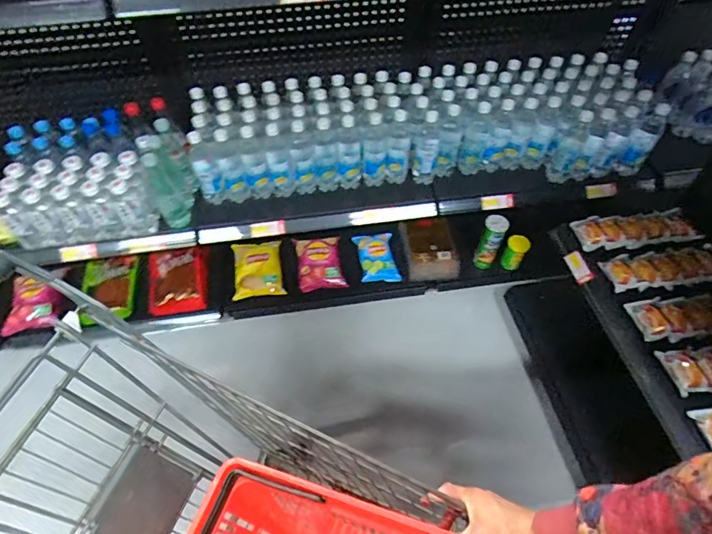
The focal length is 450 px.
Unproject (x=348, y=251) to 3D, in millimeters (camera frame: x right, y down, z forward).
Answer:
(-25, -51, 1491)

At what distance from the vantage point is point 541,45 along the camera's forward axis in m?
1.574

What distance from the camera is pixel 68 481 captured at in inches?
22.60

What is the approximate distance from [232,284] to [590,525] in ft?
3.868

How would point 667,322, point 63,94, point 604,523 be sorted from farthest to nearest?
point 63,94
point 667,322
point 604,523

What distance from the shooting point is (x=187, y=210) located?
48.41 inches

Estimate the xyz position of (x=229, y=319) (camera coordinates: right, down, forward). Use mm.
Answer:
(-400, 167, 1412)

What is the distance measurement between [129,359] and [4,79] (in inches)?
37.43

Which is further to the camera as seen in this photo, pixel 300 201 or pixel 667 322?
pixel 300 201

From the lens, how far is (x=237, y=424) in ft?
2.709

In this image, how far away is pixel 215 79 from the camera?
1.193m

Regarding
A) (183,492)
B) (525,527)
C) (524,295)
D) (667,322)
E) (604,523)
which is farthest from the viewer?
(524,295)

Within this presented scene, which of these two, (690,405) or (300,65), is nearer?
(690,405)

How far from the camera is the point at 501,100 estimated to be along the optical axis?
48.96 inches

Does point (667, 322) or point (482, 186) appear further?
point (482, 186)

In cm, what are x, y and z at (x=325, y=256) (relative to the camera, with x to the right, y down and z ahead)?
(-9.9, -3.5, 146.5)

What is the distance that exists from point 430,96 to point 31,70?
104.0 centimetres

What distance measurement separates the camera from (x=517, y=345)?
1.437m

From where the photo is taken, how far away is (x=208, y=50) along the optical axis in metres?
1.146

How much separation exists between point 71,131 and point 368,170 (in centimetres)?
77.5

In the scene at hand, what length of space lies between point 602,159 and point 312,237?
903 millimetres

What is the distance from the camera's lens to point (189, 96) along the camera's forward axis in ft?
3.927

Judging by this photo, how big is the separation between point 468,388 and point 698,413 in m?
0.622
